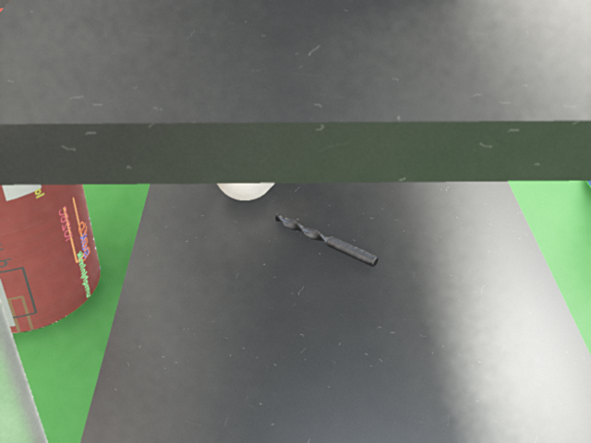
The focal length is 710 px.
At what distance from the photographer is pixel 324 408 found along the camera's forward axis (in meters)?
0.255

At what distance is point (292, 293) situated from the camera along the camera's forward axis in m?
0.305

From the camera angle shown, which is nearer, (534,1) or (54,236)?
(534,1)

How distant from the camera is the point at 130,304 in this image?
29.9cm

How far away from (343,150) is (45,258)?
0.186m

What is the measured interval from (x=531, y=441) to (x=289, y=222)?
14.9 centimetres

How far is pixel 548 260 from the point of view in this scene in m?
0.344

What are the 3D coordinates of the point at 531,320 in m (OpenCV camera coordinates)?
(0.097, 0.041, 0.292)

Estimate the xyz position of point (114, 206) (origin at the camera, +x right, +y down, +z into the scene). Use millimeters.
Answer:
(-98, -8, 381)

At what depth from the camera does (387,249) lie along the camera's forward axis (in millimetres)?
329

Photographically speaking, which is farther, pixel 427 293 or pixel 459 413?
pixel 427 293

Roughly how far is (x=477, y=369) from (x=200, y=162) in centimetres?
17.4

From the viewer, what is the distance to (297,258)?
12.75 inches

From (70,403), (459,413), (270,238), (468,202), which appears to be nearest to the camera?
(459,413)

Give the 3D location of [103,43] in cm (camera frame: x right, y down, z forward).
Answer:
(-4.4, -4.0, 16.1)

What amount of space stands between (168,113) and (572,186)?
319 mm

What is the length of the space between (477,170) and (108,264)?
0.241 m

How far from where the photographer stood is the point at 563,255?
1.142 ft

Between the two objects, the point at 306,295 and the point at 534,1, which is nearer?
the point at 534,1

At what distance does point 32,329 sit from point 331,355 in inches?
5.07

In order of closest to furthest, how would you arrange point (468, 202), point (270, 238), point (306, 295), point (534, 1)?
point (534, 1)
point (306, 295)
point (270, 238)
point (468, 202)

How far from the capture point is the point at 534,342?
0.924 feet

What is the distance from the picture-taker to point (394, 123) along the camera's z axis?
0.132 m
